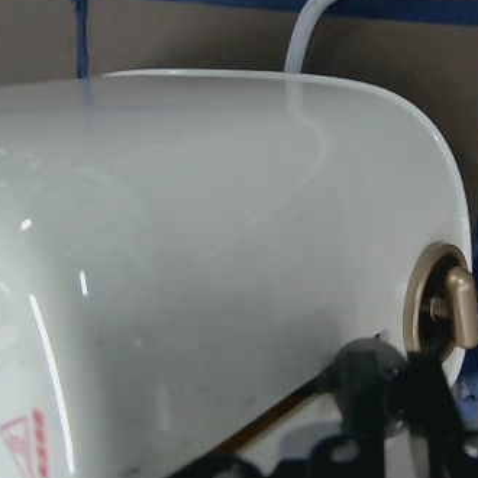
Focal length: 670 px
Compared with the fingertips, the red warning-triangle sticker sits off to the side by 0.078 meters left.
